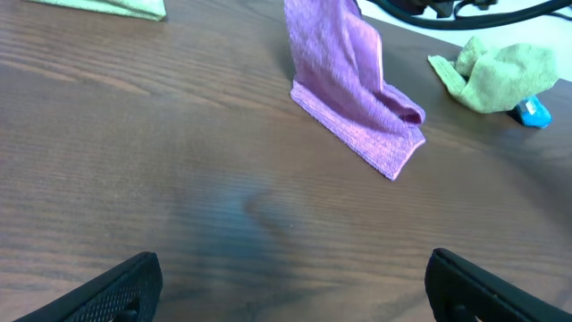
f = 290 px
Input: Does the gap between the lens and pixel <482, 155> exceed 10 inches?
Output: Yep
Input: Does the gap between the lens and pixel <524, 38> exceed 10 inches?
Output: Yep
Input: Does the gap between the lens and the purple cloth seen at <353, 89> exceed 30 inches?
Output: Nope
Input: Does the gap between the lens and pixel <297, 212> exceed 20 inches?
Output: Nope
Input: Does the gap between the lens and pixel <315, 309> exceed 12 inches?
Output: Nope
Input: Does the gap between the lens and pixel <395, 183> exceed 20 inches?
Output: Nope
